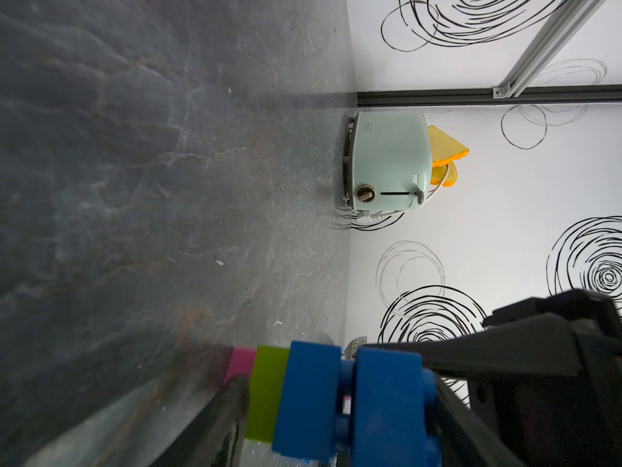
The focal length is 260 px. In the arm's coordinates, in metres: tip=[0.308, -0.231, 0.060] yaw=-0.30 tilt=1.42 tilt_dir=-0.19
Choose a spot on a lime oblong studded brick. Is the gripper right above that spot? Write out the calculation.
Lime oblong studded brick: pixel (270, 364)
Going straight down, the gripper lands at: (275, 376)
Offset right in the image ≈ 0.004 m
Offset up in the image ≈ 0.002 m
Image right, in the arm's axes = (cos(yaw), sin(yaw)) = (cos(-0.30), sin(-0.30)) = (0.955, -0.296)
Image up, in the arm's axes = (-sin(yaw), cos(yaw)) = (0.296, 0.955)
Move = offset right * image right + offset up * image up = 0.004 * (0.955, -0.296) + 0.002 * (0.296, 0.955) = (0.004, 0.001) m
Target = tip + move = (0.308, -0.231) + (0.004, 0.001) = (0.312, -0.230) m
Distance to move = sqrt(0.004^2 + 0.001^2) = 0.004 m
Lined up (within 0.02 m)? 0.004 < 0.02, so yes
